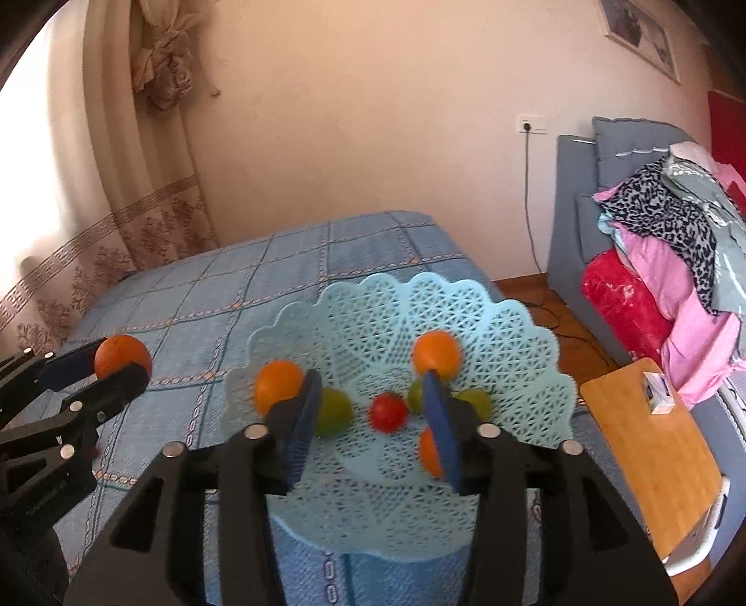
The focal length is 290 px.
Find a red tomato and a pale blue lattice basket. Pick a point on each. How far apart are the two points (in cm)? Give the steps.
Red tomato: pixel (387, 413), depth ≈ 17.1 cm
Pale blue lattice basket: pixel (363, 493), depth ≈ 14.3 cm
Offset in the image plane ≈ 4.6 cm
Depth offset = 17.1 - 14.3 = 2.8 cm
Distance = sqrt(offset in the image plane^2 + depth offset^2) = sqrt(4.6^2 + 2.8^2) = 5.4 cm
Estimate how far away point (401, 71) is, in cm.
86.9
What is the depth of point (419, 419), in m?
0.187
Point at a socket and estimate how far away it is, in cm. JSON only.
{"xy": [537, 123], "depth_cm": 98.1}
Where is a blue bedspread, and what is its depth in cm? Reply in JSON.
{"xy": [195, 310], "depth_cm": 37.7}
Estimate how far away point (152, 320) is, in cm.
37.1
